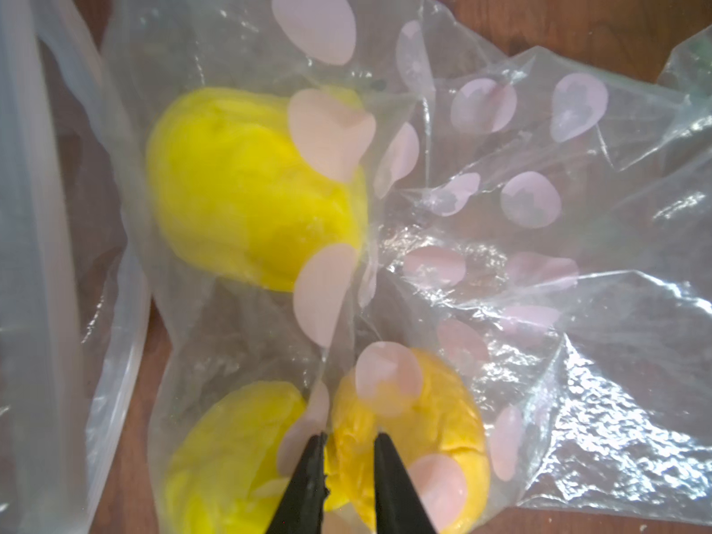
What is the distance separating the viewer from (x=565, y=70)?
0.169 m

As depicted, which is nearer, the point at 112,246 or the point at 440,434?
the point at 440,434

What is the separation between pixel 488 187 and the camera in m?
0.154

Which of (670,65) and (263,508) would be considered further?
(670,65)

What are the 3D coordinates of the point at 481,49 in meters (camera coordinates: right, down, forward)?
(0.063, -0.103, 0.155)

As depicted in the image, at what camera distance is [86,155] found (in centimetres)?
11.9

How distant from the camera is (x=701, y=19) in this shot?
0.193 meters

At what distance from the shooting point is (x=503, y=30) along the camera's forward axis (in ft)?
0.521

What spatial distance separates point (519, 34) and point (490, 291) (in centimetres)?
12.8

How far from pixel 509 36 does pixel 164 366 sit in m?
0.230

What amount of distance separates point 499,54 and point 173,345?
0.209 metres

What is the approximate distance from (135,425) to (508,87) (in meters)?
0.240

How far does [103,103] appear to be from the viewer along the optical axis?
119mm

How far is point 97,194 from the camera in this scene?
0.398 ft

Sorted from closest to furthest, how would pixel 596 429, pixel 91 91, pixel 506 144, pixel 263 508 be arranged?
1. pixel 263 508
2. pixel 91 91
3. pixel 506 144
4. pixel 596 429

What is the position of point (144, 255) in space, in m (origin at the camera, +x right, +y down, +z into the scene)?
(-0.090, -0.005, 0.126)

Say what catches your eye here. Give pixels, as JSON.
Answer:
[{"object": "orange-yellow pear", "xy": [434, 416]}, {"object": "bag", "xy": [624, 323]}]

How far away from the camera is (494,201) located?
0.154 metres
